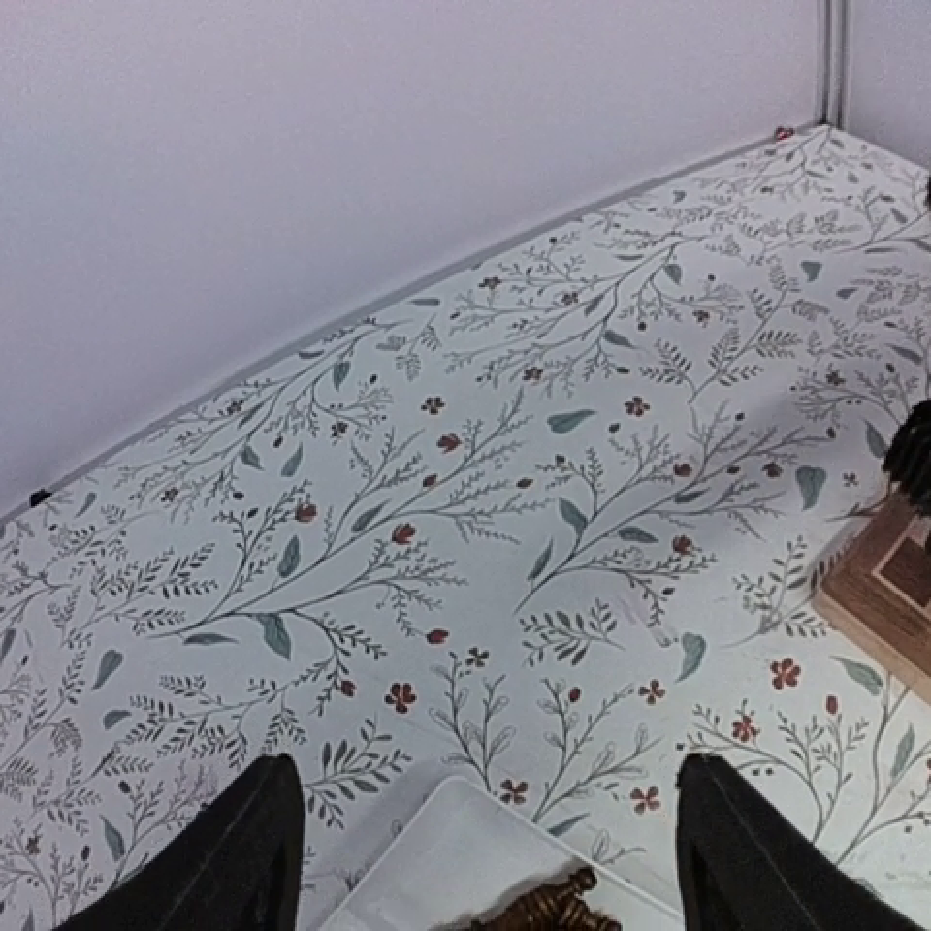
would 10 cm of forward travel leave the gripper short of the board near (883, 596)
Yes
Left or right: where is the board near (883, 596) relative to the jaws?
The board near (883, 596) is positioned to the gripper's right.
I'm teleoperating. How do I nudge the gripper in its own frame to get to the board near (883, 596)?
The hand-frame displacement from the fingertips to the board near (883, 596) is 19.5 cm right, 9.7 cm down and 16.4 cm forward.
